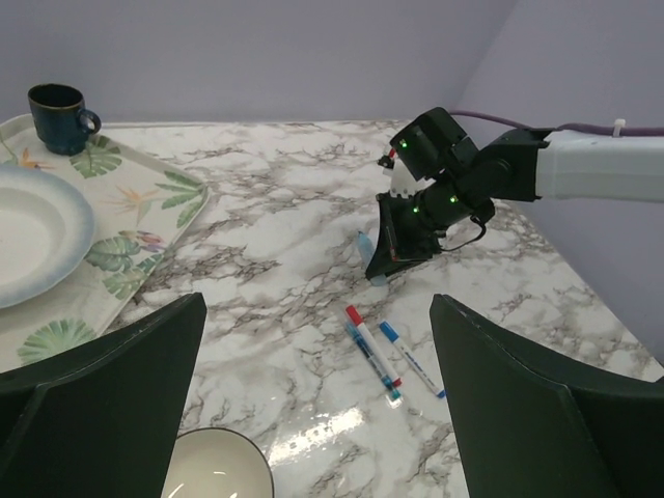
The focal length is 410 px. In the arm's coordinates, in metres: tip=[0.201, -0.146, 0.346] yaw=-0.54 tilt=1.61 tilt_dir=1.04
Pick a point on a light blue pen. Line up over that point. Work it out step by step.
Light blue pen: pixel (386, 327)
Where the gripper would land: (227, 497)
Gap right in the image ~ 0.179 m
Gap up in the image ~ 0.215 m
Image right, in the arm's axes = (cos(yaw), sin(yaw)) = (cos(-0.54), sin(-0.54)) = (0.858, -0.514)
Image up, in the arm's axes = (-sin(yaw), cos(yaw)) = (0.514, 0.858)
Move = gap right * image right + gap up * image up = 0.179 * (0.858, -0.514) + 0.215 * (0.514, 0.858) = (0.264, 0.092) m
New position = tip + move = (0.201, -0.146) + (0.264, 0.092) = (0.465, -0.054) m
Distance to move = sqrt(0.264**2 + 0.092**2) = 0.280 m
Lined up before moving (within 0.02 m)? 0.280 >= 0.02, so no
